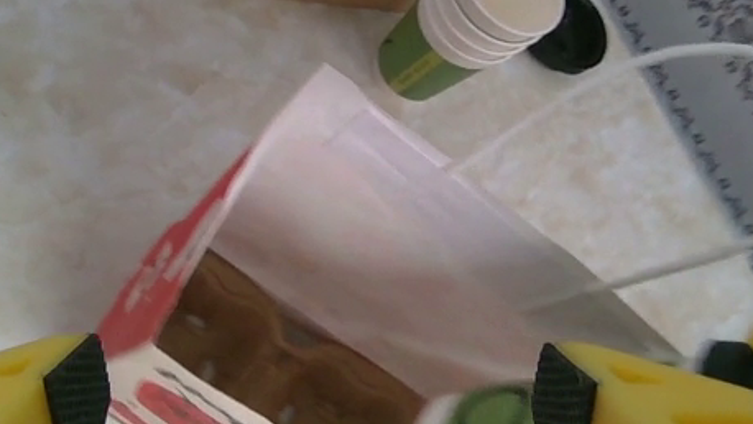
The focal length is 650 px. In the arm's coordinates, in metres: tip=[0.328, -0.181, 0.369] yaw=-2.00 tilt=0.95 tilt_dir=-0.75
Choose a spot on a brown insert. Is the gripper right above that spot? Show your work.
Brown insert: pixel (344, 408)
Going straight down, the gripper lands at: (81, 412)
Gap right in the picture ≈ 0.164 m
Gap up in the picture ≈ 0.006 m
Picture right, in the arm's axes = (cos(yaw), sin(yaw)) = (cos(-2.00), sin(-2.00)) = (-0.416, -0.909)
Picture up, in the arm's axes = (-sin(yaw), cos(yaw)) = (0.909, -0.416)
Move = gap right × picture right + gap up × picture up = 0.164 × (-0.416, -0.909) + 0.006 × (0.909, -0.416) = (-0.063, -0.152) m
Target = tip + move = (0.328, -0.181) + (-0.063, -0.152) = (0.265, -0.333) m
Length of the move = √((-0.063)² + (-0.152)²) = 0.165 m
Lined up (within 0.02 m)? 0.165 ≥ 0.02, so no
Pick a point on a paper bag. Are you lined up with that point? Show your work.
Paper bag: pixel (344, 214)
Going straight down, the gripper lands at: (81, 412)
Gap right in the picture ≈ 0.087 m
Gap up in the picture ≈ 0.085 m
Picture right, in the arm's axes = (cos(yaw), sin(yaw)) = (cos(-2.00), sin(-2.00)) = (-0.416, -0.909)
Picture up, in the arm's axes = (-sin(yaw), cos(yaw)) = (0.909, -0.416)
Move = gap right × picture right + gap up × picture up = 0.087 × (-0.416, -0.909) + 0.085 × (0.909, -0.416) = (0.041, -0.114) m
Target = tip + move = (0.328, -0.181) + (0.041, -0.114) = (0.369, -0.295) m
Length of the move = √(0.041² + (-0.114)²) = 0.121 m
Lined up (within 0.02 m)? 0.121 ≥ 0.02, so no
